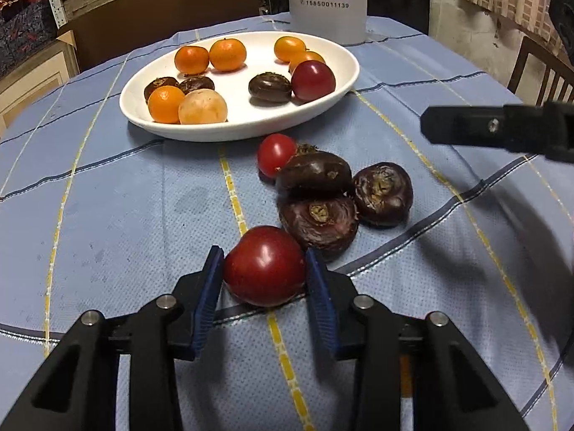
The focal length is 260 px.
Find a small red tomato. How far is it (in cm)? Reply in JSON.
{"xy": [263, 270], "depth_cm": 10.6}
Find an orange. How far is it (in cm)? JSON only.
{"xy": [229, 52], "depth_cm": 27.4}
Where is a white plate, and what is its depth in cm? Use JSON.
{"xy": [233, 90], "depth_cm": 26.4}
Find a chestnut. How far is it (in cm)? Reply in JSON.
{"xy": [383, 187], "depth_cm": 14.6}
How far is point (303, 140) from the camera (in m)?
0.21
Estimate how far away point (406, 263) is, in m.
0.13
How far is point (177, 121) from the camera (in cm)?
21.6
